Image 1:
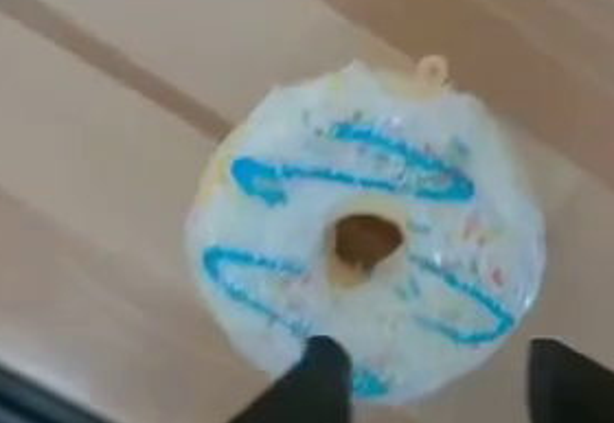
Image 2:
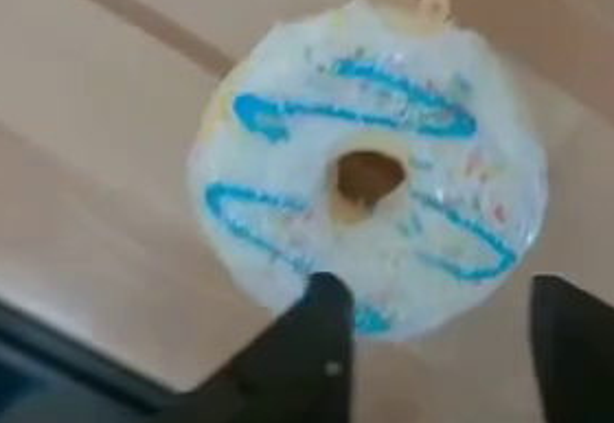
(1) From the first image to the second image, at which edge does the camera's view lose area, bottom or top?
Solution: Top
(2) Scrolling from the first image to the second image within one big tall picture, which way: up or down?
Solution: Down
